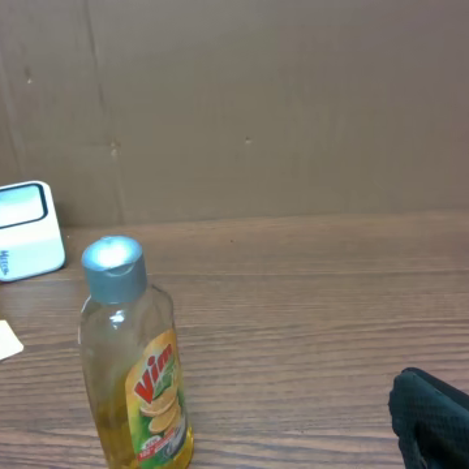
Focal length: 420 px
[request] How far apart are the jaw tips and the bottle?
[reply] Approx. 14.0 centimetres.
